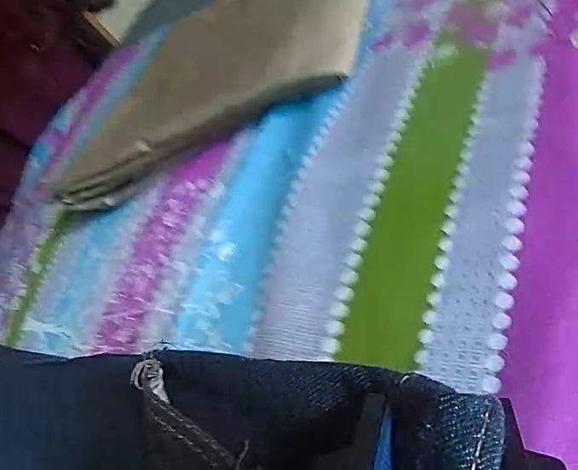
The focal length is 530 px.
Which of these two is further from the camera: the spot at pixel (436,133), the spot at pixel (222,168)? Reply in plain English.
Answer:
Of the spot at pixel (436,133) and the spot at pixel (222,168), the camera is farther from the spot at pixel (222,168).
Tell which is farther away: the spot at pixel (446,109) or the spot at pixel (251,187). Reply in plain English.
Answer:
In this photo, of the spot at pixel (446,109) and the spot at pixel (251,187), the more distant one is the spot at pixel (251,187).
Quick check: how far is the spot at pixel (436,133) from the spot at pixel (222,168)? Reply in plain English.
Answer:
The real-world distance between the spot at pixel (436,133) and the spot at pixel (222,168) is approximately 0.185m.
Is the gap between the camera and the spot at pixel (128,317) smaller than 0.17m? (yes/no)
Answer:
No.
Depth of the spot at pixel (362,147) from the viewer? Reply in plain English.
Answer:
Looking through the camera, the spot at pixel (362,147) is about 0.310m away.
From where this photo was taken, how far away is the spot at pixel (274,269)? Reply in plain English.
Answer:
Relative to the camera, the spot at pixel (274,269) sits at a depth of 0.299m.
